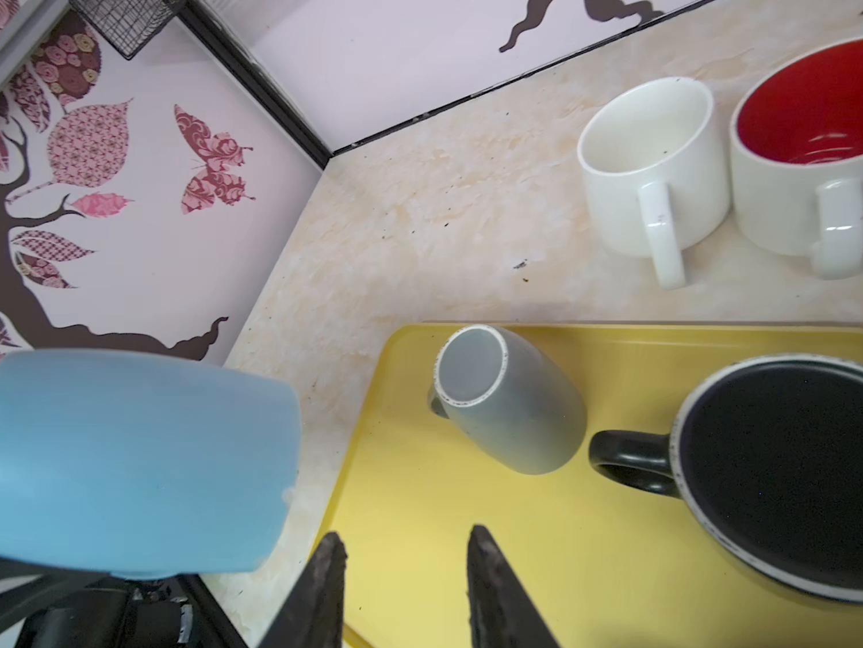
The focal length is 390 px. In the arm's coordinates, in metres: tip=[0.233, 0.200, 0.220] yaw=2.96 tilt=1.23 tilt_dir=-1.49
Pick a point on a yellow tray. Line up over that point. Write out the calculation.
Yellow tray: pixel (639, 595)
Going straight down, the gripper lands at: (619, 622)
Gap right in the image ≈ 0.014 m
Gap up in the image ≈ 0.011 m
Image right, in the arm's axes = (cos(yaw), sin(yaw)) = (cos(2.96), sin(2.96)) = (-0.984, 0.181)
Image up, in the arm's axes = (-sin(yaw), cos(yaw)) = (-0.181, -0.984)
Move = gap right × image right + gap up × image up = 0.014 × (-0.984, 0.181) + 0.011 × (-0.181, -0.984) = (-0.016, -0.008) m
Goal = tip + move = (0.233, 0.200) + (-0.016, -0.008) = (0.217, 0.192) m
Length of the move = √((-0.016)² + (-0.008)²) = 0.018 m
Already lined up (within 0.02 m)? 0.018 < 0.02, so yes
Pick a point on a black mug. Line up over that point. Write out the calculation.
Black mug: pixel (815, 461)
Going straight down, the gripper lands at: (619, 622)
Gap right in the image ≈ 0.100 m
Gap up in the image ≈ 0.034 m
Image right, in the arm's axes = (cos(yaw), sin(yaw)) = (cos(2.96), sin(2.96)) = (-0.984, 0.181)
Image up, in the arm's axes = (-sin(yaw), cos(yaw)) = (-0.181, -0.984)
Move = gap right × image right + gap up × image up = 0.100 × (-0.984, 0.181) + 0.034 × (-0.181, -0.984) = (-0.105, -0.015) m
Goal = tip + move = (0.233, 0.200) + (-0.105, -0.015) = (0.128, 0.185) m
Length of the move = √((-0.105)² + (-0.015)²) = 0.106 m
Already lined up (within 0.02 m)? 0.106 ≥ 0.02, so no
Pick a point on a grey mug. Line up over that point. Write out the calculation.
Grey mug: pixel (501, 389)
Going straight down, the gripper lands at: (619, 622)
Gap right in the image ≈ -0.007 m
Gap up in the image ≈ 0.094 m
Image right, in the arm's axes = (cos(yaw), sin(yaw)) = (cos(2.96), sin(2.96)) = (-0.984, 0.181)
Image up, in the arm's axes = (-sin(yaw), cos(yaw)) = (-0.181, -0.984)
Move = gap right × image right + gap up × image up = -0.007 × (-0.984, 0.181) + 0.094 × (-0.181, -0.984) = (-0.010, -0.094) m
Goal = tip + move = (0.233, 0.200) + (-0.010, -0.094) = (0.223, 0.106) m
Length of the move = √((-0.010)² + (-0.094)²) = 0.095 m
Already lined up (within 0.02 m)? 0.095 ≥ 0.02, so no
